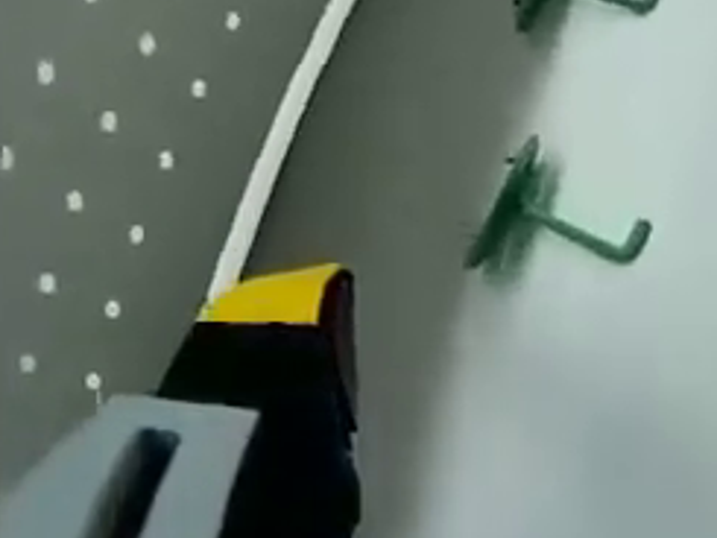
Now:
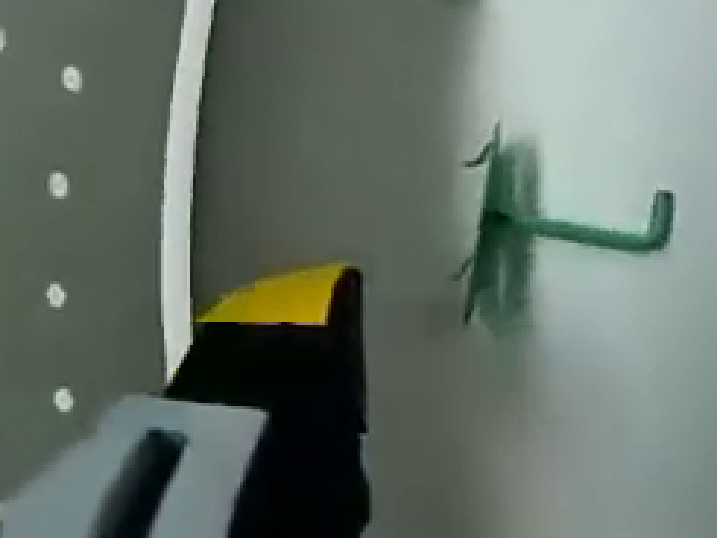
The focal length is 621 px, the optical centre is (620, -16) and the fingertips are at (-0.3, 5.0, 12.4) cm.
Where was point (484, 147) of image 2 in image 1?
[520, 150]
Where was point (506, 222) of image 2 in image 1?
[520, 210]
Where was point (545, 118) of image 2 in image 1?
[576, 146]
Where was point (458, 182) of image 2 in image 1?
[495, 171]
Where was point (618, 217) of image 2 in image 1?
[606, 230]
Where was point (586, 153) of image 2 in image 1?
[601, 180]
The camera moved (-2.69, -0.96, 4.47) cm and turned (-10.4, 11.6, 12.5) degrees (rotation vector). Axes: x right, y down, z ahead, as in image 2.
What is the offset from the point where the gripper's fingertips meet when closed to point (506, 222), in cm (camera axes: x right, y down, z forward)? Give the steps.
In image 1: (520, 210)
Lens distortion: large, but it mostly cancels out here
Without the rotation = (520, 210) rotated by (10.4, -11.6, -12.5) degrees = (435, 126)
Disparity in y = 126 − 222 = -96 px
Pixels from centre = 126 − (-16) = 142 px
Depth = (focal length × move down − pixels from centre × move ahead) / disparity = (621 × (-0.96) − 142 × 4.47) / (-96) = (-596.16 − 634.74) / (-96) = -1230.9 / (-96) = 12.8 cm
Right of the camera ≈ -2.5 cm
Down from the camera ≈ 5.2 cm
Offset = (right, down, depth) − fingertips = (-2.5, 5.2, 12.8) − (-0.3, 5.0, 12.4) = (-2.2, 0.2, 0.4) cm
Between the fingers? maybe
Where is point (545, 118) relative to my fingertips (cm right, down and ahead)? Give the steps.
In image 1: (576, 146)
Lens distortion: small
Without the rotation = (576, 146) rotated by (10.4, -11.6, -12.5) degrees = (475, 53)
Disparity in x = 475 − 545 = -70 px
Pixels from centre = 475 − 620 = -145 px
Depth = (focal length × move right − pixels from centre × move ahead) / disparity = (621 × (-2.69) − (-145) × 4.47) / (-70) = (-1670.49 − (-648.15)) / (-70) = -1022.34 / (-70) = 14.6 cm
Right of the camera = (x − centre x) × depth / focal length = (545 − 620) × 14.6 / 621 = -1.8 cm
Down from the camera = (y − centre y) × depth / focal length = (118 − (-16)) × 14.6 / 621 = 3.2 cm
Offset = (right, down, depth) − fingertips = (-1.8, 3.2, 14.6) − (-0.3, 5.0, 12.4) = (-1.5, -1.8, 2.2) cm
Between the fingers? no
